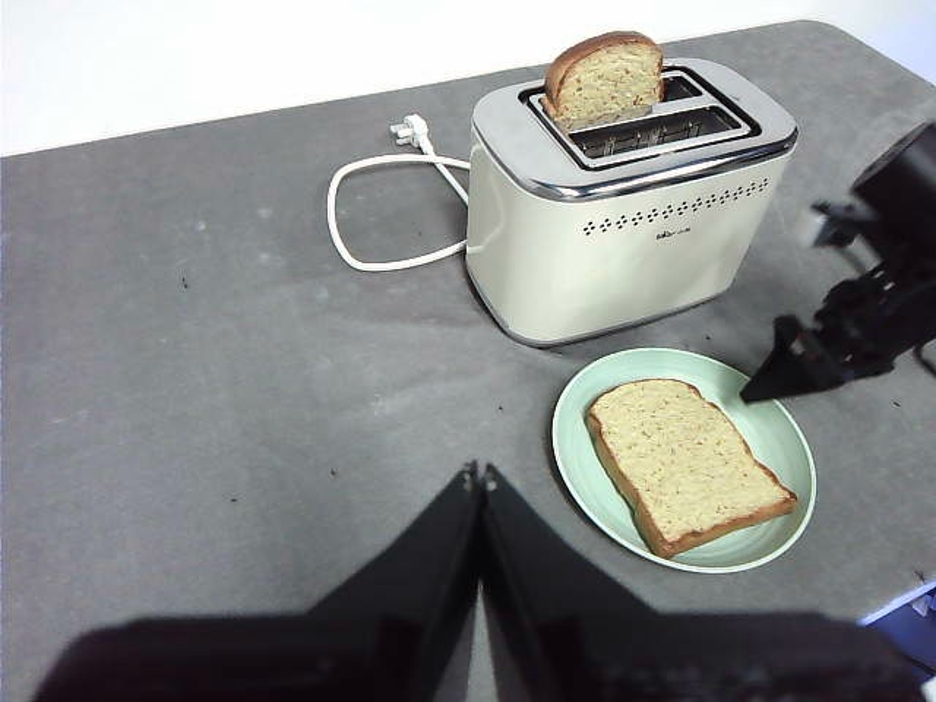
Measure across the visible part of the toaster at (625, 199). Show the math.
True span ≈ 25.6 cm
Edge pixels: (469, 224), (779, 175)
Apparent span = sqrt((779 - 469)^2 + (224 - 175)^2) = 314 px
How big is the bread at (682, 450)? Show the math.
True span ≈ 14.1 cm
Edge pixels: (643, 380), (728, 532)
Apparent span = sqrt((728 - 643)^2 + (532 - 380)^2) = 174 px
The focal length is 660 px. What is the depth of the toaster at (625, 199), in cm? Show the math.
Depth = focal length * true span / apparent span = 660 * 25.6 / 314 = 53.8 cm
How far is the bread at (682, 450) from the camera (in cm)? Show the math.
Depth = focal length * true span / apparent span = 660 * 14.1 / 174 = 53.5 cm
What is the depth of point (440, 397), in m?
0.566
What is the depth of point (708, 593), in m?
0.466
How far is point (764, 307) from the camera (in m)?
0.649
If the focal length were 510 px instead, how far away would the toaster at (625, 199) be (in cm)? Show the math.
Depth = focal length * true span / apparent span = 510 * 25.6 / 314 = 41.6 cm
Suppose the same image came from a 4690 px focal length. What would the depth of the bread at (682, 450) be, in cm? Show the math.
Depth = focal length * true span / apparent span = 4690 * 14.1 / 174 = 380.1 cm
